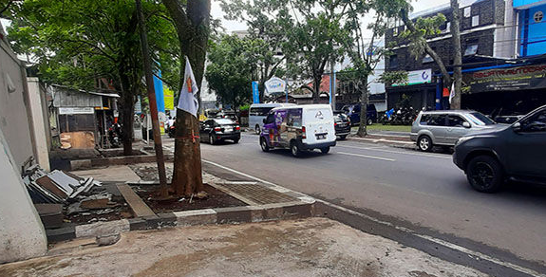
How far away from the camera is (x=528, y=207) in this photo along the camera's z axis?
6.05 metres

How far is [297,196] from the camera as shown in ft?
22.7

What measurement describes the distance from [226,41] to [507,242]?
103 ft

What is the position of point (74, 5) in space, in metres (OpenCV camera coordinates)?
(-5.25, -3.53, 10.72)

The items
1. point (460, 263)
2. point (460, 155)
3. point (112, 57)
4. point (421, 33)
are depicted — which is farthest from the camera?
point (421, 33)

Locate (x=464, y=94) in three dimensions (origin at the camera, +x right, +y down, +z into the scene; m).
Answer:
(12.59, -2.88, 23.57)

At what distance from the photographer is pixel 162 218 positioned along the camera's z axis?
5425 mm

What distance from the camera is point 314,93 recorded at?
25.2m

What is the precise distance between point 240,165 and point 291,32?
37.9 ft

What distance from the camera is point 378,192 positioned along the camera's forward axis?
7787 mm

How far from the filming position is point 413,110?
30.8 meters

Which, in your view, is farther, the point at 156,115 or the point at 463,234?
the point at 156,115

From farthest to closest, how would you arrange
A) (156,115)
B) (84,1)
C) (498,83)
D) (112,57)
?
(498,83) > (112,57) > (84,1) > (156,115)

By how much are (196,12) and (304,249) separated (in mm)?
4385

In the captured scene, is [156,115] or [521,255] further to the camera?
[156,115]

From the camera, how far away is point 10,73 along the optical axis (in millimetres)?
7821

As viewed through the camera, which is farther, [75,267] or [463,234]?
[463,234]

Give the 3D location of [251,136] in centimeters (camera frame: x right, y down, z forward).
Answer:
(-156, -13, 2869)

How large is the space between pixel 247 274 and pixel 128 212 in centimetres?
291

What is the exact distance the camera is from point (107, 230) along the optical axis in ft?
16.9

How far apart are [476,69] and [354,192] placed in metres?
18.5

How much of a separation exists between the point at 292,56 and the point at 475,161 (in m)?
17.2

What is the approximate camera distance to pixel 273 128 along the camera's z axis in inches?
618
